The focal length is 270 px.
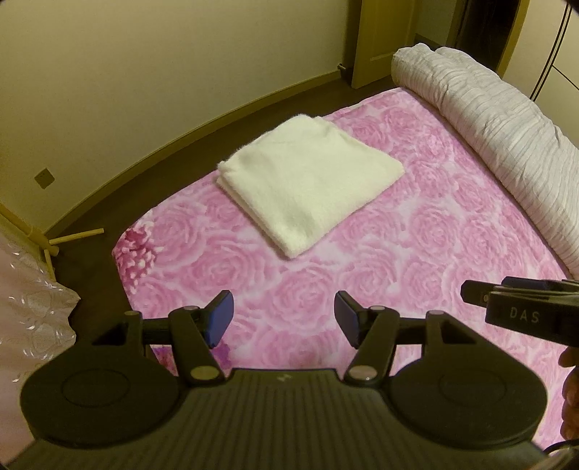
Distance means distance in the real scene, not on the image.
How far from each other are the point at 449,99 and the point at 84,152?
1.501m

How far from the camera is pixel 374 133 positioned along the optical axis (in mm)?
611

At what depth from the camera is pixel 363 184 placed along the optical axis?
0.497 metres

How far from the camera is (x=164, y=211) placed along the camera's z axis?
49.8cm

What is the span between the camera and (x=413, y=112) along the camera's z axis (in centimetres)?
65.3

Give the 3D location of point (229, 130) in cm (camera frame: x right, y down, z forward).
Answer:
(-33.6, -63.1, 146.0)

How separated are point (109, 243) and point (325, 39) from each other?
172.4cm

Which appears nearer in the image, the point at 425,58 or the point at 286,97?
the point at 425,58

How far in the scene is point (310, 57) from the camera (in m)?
1.380

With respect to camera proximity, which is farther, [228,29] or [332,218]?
[228,29]

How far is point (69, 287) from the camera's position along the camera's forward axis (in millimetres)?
1019

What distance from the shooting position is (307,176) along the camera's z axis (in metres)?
0.489

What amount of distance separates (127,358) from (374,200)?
0.512 metres

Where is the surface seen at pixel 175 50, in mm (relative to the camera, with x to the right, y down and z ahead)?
(-496, -832, 890)

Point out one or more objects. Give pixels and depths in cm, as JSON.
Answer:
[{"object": "white garment", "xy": [307, 184], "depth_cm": 48.3}, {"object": "rolled striped duvet", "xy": [506, 145], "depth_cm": 49.0}, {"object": "dark floor", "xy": [91, 260], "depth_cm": 108.9}, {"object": "pink rose-print blanket", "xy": [415, 253], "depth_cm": 45.6}]

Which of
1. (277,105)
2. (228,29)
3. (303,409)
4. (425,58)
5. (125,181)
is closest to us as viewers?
(303,409)

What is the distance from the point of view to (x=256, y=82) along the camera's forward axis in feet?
4.367

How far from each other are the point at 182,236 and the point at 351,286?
0.324 m
